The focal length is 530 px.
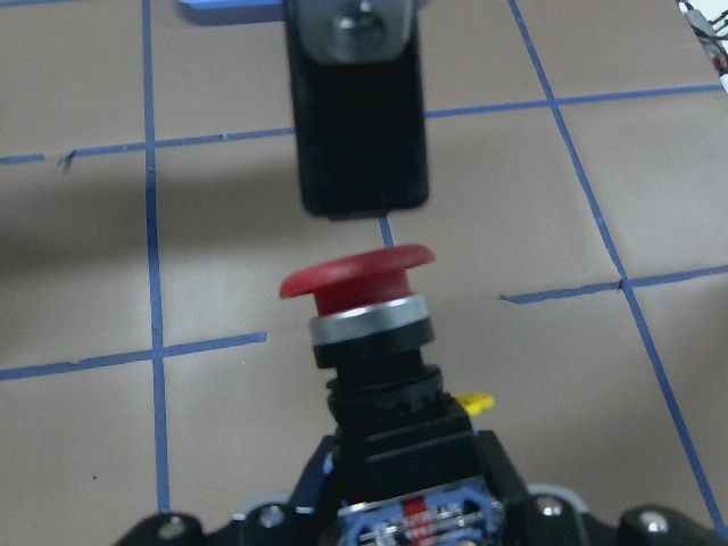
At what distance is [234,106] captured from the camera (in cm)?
61.2

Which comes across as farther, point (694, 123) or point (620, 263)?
point (694, 123)

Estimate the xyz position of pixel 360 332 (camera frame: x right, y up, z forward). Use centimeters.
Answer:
(-0.2, -1.5, 13.7)

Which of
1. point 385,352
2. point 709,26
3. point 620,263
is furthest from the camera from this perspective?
point 709,26

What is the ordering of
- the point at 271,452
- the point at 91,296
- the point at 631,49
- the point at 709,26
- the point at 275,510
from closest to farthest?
the point at 275,510 < the point at 271,452 < the point at 91,296 < the point at 631,49 < the point at 709,26

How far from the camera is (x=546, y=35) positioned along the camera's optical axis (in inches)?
26.98

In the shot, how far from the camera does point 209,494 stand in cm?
45.1

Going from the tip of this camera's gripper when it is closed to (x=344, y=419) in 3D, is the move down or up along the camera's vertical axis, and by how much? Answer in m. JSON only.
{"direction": "up", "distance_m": 0.020}

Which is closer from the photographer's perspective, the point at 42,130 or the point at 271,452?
the point at 271,452

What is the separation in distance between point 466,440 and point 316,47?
0.104 m

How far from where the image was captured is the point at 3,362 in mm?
483

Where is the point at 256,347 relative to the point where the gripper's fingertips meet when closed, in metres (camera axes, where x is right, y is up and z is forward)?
(-0.116, -0.013, 0.343)

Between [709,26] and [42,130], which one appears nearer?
[42,130]

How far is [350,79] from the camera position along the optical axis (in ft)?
0.438

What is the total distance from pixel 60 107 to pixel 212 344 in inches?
13.30

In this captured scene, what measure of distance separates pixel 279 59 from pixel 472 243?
32.7cm

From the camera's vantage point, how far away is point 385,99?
0.456 ft

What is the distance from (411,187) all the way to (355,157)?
18mm

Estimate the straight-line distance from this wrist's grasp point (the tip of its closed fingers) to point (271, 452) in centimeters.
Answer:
33.7

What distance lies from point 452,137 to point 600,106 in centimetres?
19.3

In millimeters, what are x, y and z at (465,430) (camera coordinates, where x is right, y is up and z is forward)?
(25, -40, 134)

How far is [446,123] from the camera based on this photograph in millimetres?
621

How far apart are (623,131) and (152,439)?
24.04 inches

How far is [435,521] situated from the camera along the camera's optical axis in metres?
0.127

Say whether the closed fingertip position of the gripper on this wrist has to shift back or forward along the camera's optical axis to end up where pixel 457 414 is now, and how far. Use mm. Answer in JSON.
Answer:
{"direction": "back", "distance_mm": 25}

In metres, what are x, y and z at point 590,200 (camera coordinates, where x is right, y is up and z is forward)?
(0.251, 0.081, 0.591)

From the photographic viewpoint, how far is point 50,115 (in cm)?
59.2
